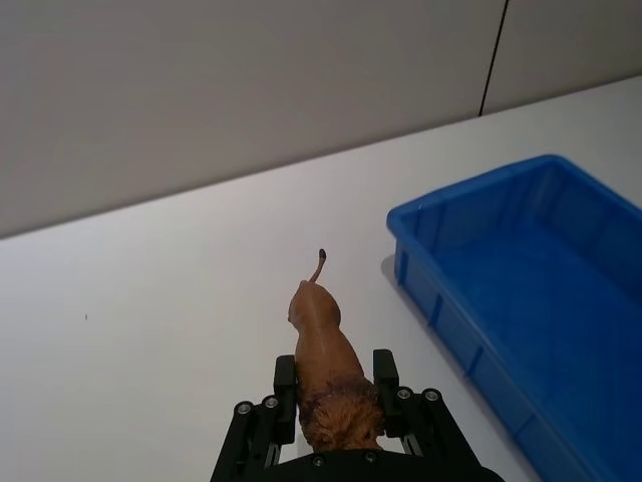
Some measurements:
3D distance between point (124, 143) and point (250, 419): 316 mm
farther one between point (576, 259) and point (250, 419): Point (576, 259)
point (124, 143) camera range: 372 mm
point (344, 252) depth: 367 mm
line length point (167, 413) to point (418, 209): 232 mm
